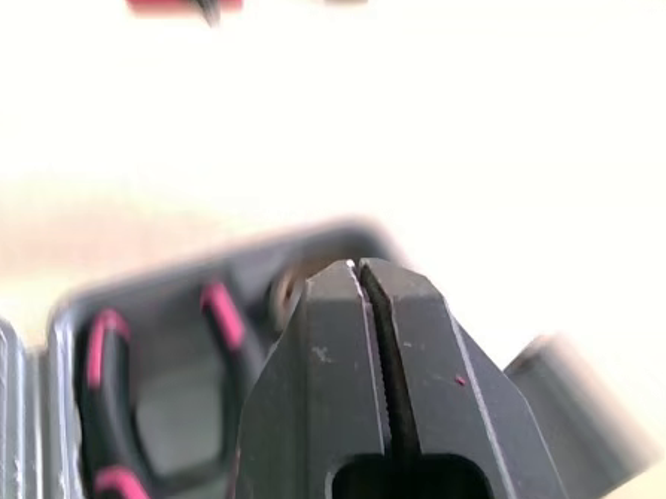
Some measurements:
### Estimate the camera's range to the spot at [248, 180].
Roughly 27.8 cm.

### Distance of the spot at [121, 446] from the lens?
Somewhere near 17.1 cm.

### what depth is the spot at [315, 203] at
The depth is 26.6 cm.

